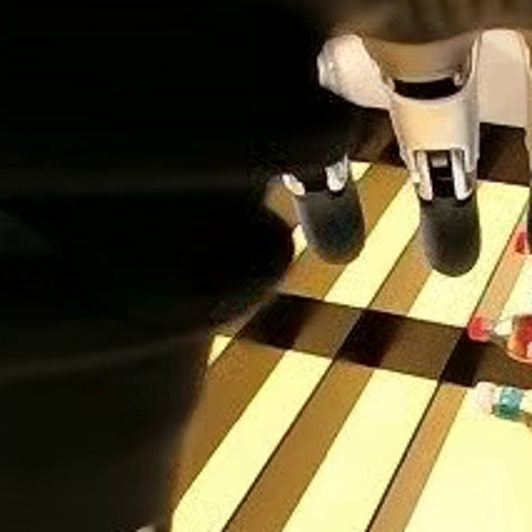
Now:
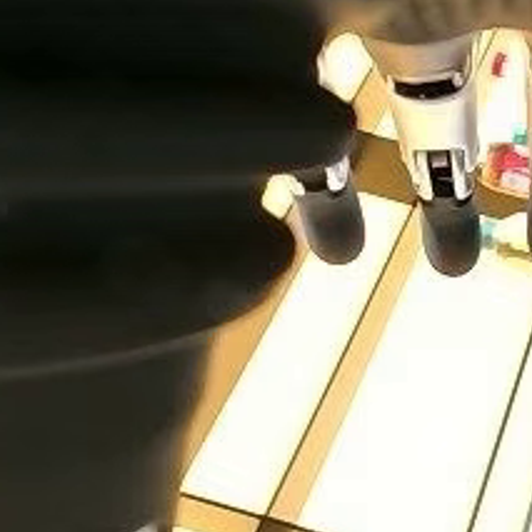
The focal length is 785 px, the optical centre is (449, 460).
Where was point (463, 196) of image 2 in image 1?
on the gripper
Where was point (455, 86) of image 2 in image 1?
on the gripper
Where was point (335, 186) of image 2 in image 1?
on the gripper
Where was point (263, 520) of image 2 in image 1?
out of view
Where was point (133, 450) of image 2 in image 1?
on the gripper
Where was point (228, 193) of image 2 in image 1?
on the gripper
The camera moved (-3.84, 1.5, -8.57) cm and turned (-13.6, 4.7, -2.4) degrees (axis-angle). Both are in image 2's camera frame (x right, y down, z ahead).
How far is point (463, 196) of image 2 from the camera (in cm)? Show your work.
Match in image 1: it moves with the camera, so can't triangulate
Depth ~ 16.6 cm
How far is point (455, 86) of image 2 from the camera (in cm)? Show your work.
Match in image 1: it moves with the camera, so can't triangulate
Depth ~ 13.6 cm
